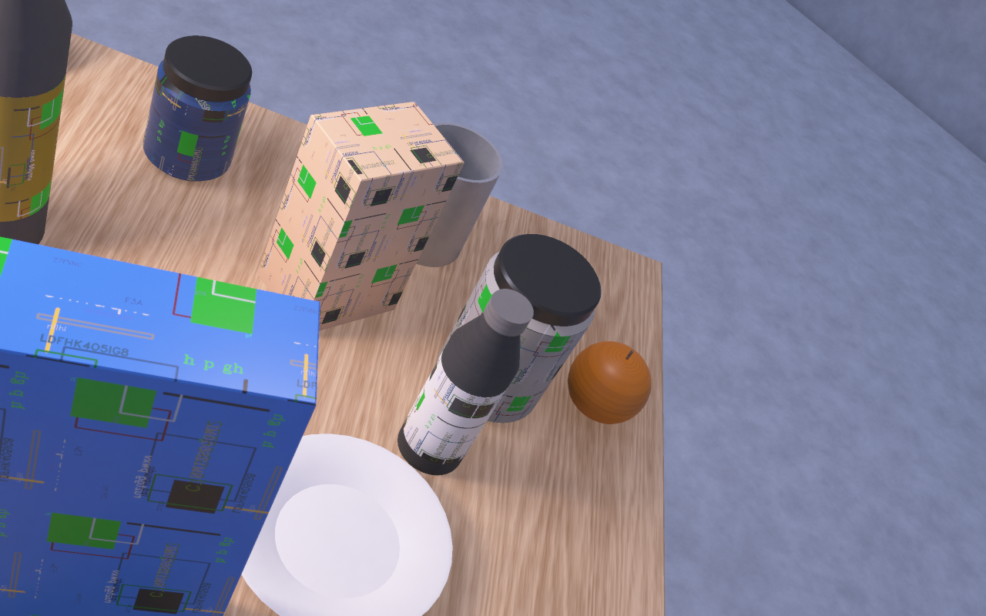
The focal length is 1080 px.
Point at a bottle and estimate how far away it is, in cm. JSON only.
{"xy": [465, 385], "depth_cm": 72.1}
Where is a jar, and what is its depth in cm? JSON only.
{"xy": [197, 108], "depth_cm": 83.8}
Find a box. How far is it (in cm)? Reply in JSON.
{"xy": [359, 209], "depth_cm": 74.6}
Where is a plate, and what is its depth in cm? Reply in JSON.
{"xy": [350, 535], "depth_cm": 72.6}
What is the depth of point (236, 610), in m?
0.664
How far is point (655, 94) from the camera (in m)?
2.590
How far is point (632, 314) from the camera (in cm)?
100.3
